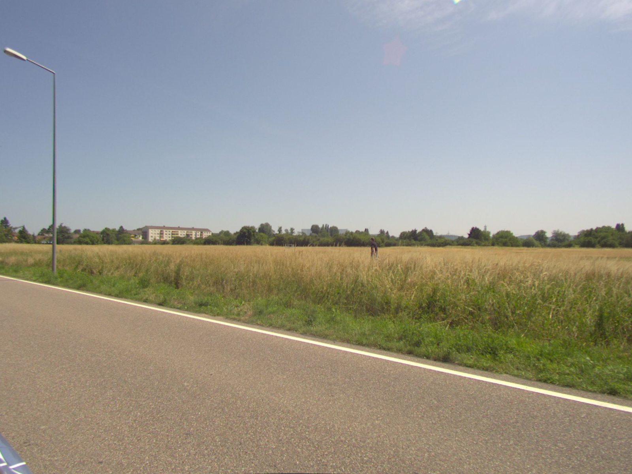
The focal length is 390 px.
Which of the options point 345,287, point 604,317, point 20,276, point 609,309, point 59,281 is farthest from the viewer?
point 20,276

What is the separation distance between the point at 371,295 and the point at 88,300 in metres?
7.41

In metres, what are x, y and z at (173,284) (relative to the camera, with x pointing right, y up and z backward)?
(-4.29, -1.39, -11.63)

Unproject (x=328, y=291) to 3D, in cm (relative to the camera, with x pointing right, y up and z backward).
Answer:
(25, -113, -846)

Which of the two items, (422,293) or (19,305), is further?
(19,305)

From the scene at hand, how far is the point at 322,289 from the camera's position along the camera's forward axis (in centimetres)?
830

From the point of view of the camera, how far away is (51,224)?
15.6 metres

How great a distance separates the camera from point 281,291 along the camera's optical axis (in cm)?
946

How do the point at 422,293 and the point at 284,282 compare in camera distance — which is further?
the point at 284,282

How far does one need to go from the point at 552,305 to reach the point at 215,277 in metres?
7.96

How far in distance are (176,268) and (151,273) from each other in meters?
2.17

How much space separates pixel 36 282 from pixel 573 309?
55.4 feet

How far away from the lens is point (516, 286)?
6.92 metres

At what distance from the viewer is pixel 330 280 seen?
30.9 ft

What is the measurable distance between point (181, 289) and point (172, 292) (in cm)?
46

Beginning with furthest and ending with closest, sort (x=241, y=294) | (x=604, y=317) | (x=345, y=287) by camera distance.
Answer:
(x=241, y=294) > (x=345, y=287) > (x=604, y=317)

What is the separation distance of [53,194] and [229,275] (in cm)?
1011

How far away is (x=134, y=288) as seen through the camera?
413 inches

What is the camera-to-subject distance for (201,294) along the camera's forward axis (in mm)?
10199

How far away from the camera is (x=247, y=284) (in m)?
10.0

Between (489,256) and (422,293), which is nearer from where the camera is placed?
(422,293)

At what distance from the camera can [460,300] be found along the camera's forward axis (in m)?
6.82

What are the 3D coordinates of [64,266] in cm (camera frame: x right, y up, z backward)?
(-1229, -139, -1871)
